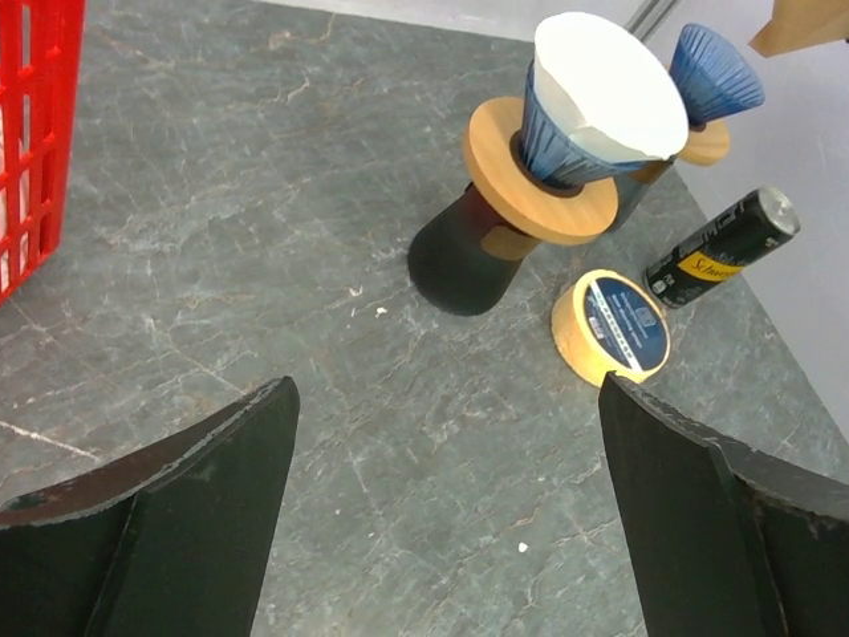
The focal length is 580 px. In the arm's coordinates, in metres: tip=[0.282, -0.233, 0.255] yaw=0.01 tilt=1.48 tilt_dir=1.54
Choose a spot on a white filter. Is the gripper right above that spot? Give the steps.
White filter: at (601, 80)
Where the gripper would land: (269, 563)
Offset right in the picture ≈ 0.101 m
Offset up in the picture ≈ 0.222 m
Picture right, in the arm's axes = (cos(yaw), sin(yaw)) = (cos(0.01), sin(0.01)) = (1.000, 0.010)
Picture up, in the arm's axes = (-sin(yaw), cos(yaw)) = (-0.010, 1.000)
Move = offset right × picture right + offset up × picture up = 0.101 × (1.000, 0.010) + 0.222 × (-0.010, 1.000) = (0.099, 0.223) m
New position = tip + move = (0.282, -0.233) + (0.099, 0.223) = (0.381, -0.010) m
Distance to move = √(0.099² + 0.223²) = 0.244 m
Lined up (within 0.02 m)? 0.244 ≥ 0.02, so no
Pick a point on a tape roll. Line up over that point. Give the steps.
Tape roll: at (610, 327)
Where the gripper would land: (269, 563)
Offset right in the picture ≈ 0.248 m
Offset up in the picture ≈ 0.206 m
Picture right, in the arm's axes = (cos(yaw), sin(yaw)) = (cos(0.01), sin(0.01)) = (1.000, 0.010)
Picture up, in the arm's axes = (-sin(yaw), cos(yaw)) = (-0.010, 1.000)
Move = offset right × picture right + offset up × picture up = 0.248 × (1.000, 0.010) + 0.206 × (-0.010, 1.000) = (0.246, 0.208) m
New position = tip + move = (0.282, -0.233) + (0.246, 0.208) = (0.528, -0.025) m
Distance to move = √(0.246² + 0.208²) = 0.322 m
Lined up before the move (within 0.02 m)? 0.322 ≥ 0.02, so no
